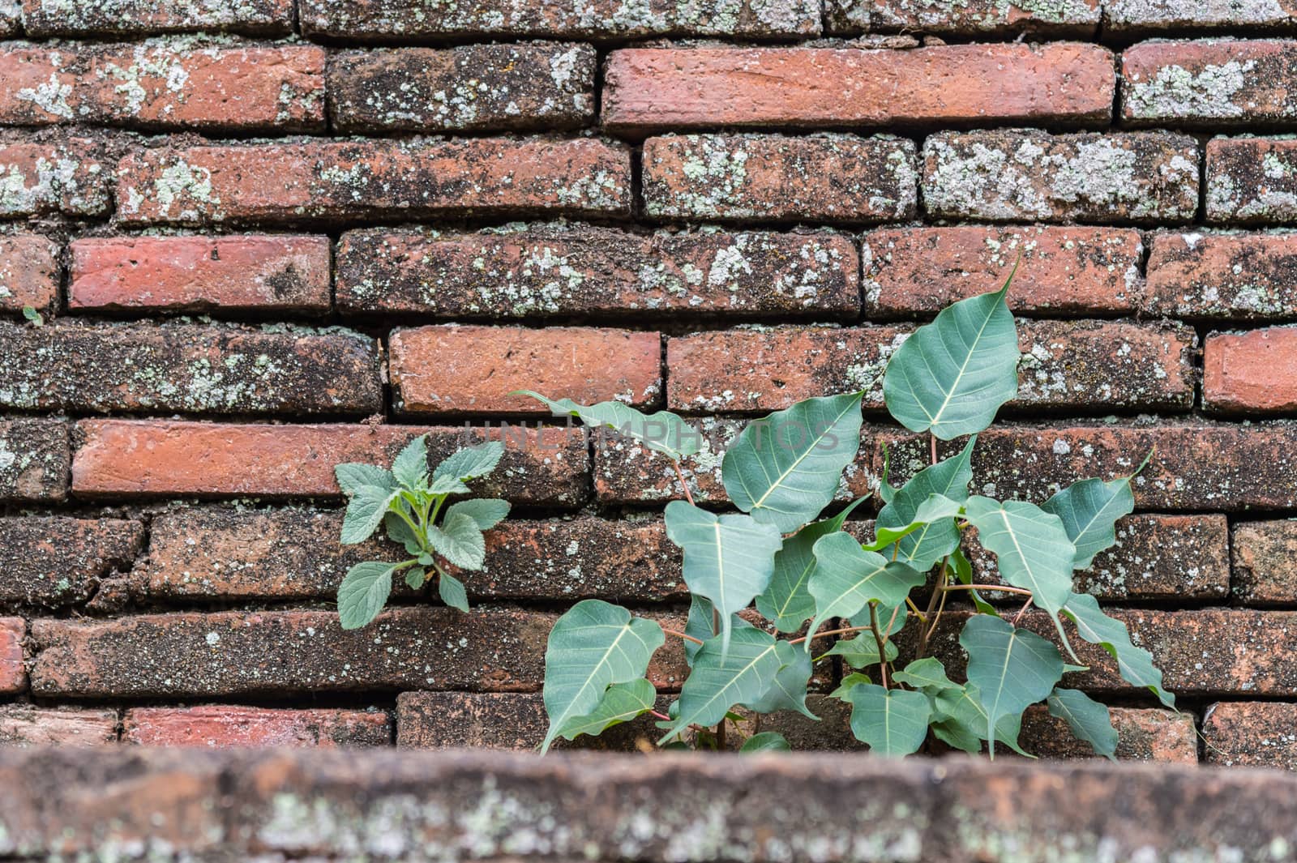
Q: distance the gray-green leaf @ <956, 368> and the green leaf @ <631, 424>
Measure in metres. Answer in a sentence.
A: I'd say 0.160 m.
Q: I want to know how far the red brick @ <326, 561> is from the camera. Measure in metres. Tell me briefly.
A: 0.617 m, roughly.
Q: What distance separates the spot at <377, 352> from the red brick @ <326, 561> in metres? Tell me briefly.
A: About 0.117 m apart.
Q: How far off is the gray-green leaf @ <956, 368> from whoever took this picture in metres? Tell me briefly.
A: About 0.557 m from the camera.
